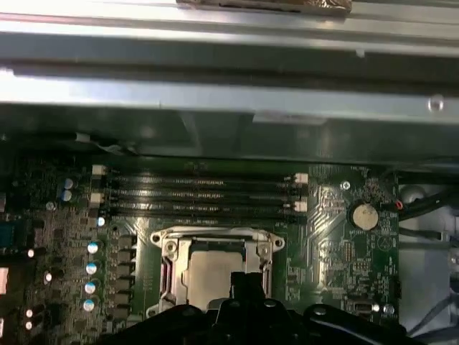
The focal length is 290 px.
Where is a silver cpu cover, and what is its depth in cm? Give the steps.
Location: (201, 255)
Edge pixels: (161, 271), (270, 271)
Size in the image = 270 - 161 = 109 px
True size ≈ 8.1 cm
Distance from the camera = focal length · true size / size in the image = 290 · 8.1 / 109 = 21.6 cm
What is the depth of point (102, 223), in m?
0.209
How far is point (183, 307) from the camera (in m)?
0.114
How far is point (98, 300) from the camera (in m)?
0.211
